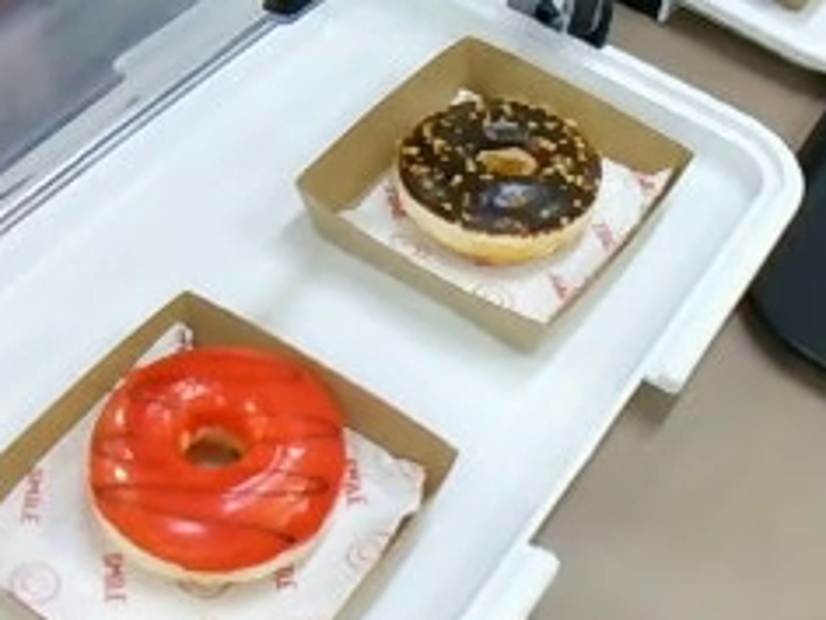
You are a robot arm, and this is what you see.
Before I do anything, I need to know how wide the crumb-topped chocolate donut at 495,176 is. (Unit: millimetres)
92 millimetres.

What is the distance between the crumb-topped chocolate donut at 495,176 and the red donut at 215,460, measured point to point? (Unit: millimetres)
195 millimetres.

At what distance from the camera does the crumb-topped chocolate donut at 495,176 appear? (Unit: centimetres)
56.3 centimetres.

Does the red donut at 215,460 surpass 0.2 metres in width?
No.

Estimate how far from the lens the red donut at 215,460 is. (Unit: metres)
0.453 metres.

